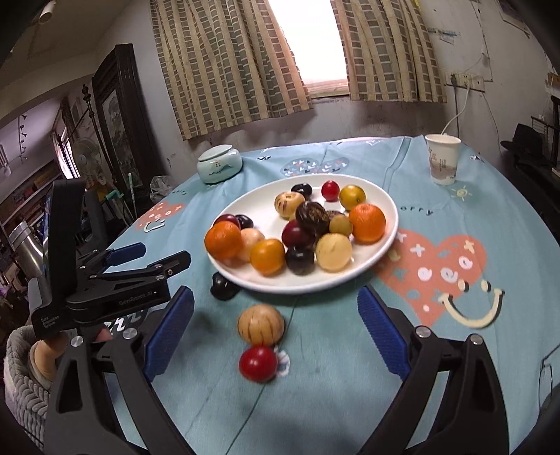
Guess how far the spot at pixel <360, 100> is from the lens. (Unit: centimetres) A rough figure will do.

Around 88 centimetres.

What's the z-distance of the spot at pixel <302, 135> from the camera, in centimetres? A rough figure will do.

Depth: 110 centimetres.

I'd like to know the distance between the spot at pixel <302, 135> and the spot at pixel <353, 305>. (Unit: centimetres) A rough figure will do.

Around 109 centimetres.

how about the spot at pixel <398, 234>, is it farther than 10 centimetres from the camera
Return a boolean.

true

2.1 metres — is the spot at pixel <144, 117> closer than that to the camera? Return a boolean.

true

